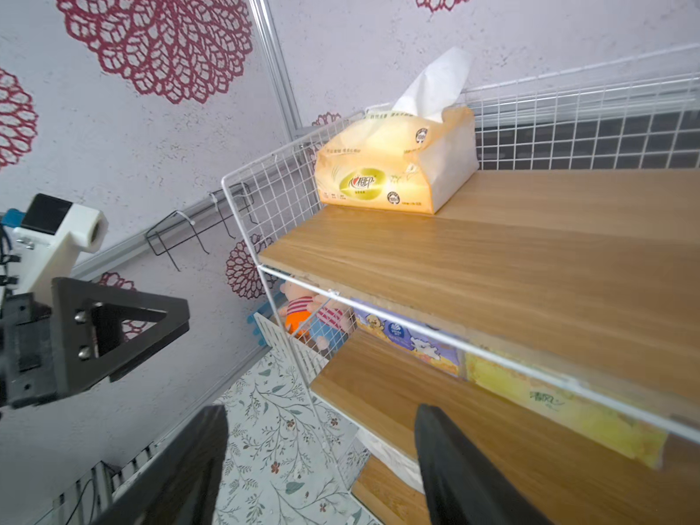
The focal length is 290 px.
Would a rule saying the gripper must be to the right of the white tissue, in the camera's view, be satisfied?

no

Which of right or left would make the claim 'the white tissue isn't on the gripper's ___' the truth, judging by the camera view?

left

